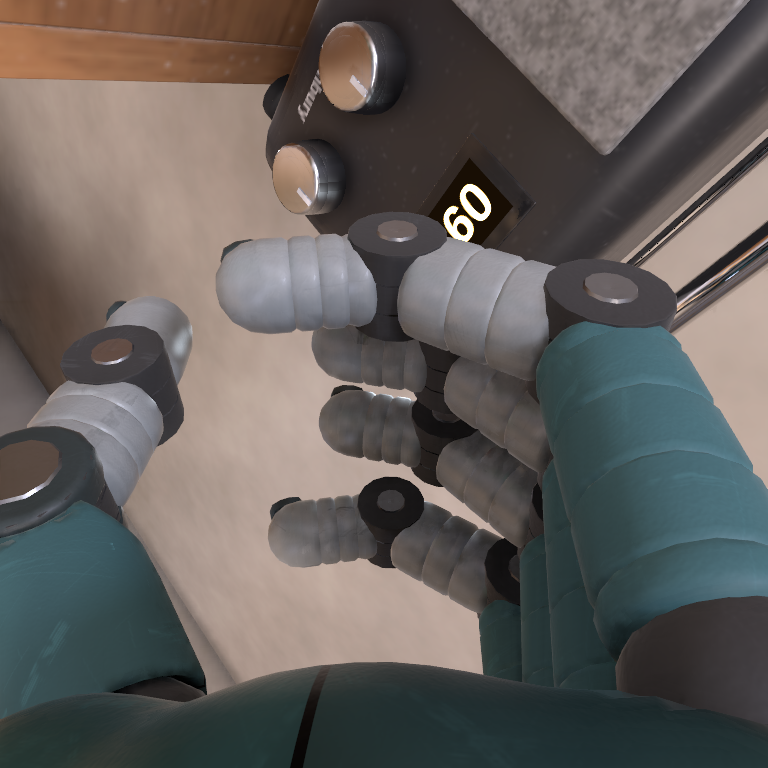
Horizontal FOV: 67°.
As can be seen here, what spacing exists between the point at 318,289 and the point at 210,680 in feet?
3.461

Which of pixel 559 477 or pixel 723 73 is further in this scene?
pixel 723 73

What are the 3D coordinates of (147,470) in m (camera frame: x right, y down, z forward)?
(-0.373, 0.137, 0.914)

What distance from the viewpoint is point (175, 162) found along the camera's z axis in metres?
0.587

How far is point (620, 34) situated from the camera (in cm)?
14.8

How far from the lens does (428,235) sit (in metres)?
0.092

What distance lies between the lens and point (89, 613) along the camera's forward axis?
0.076 m

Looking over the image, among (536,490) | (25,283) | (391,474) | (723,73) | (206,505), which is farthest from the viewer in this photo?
(25,283)

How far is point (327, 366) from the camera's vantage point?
0.118 metres

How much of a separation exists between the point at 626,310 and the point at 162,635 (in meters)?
0.075

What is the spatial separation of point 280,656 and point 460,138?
2.676 ft

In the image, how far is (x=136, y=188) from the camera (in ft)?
2.136

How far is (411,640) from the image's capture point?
0.607 meters

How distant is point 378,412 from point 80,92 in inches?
28.16

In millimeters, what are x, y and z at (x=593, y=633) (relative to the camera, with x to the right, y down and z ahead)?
(24, 29, 68)

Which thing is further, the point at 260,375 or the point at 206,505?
the point at 206,505

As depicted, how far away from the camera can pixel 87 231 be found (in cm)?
76.5

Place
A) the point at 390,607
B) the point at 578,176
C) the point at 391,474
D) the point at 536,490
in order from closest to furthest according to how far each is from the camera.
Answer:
the point at 536,490 < the point at 578,176 < the point at 391,474 < the point at 390,607

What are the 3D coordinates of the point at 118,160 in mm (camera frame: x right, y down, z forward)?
(-301, -253, 655)

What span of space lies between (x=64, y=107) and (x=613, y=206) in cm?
74.4

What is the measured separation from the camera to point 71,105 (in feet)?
2.233

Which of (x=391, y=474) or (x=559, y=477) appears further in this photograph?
(x=391, y=474)

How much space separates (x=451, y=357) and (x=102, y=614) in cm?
6.9
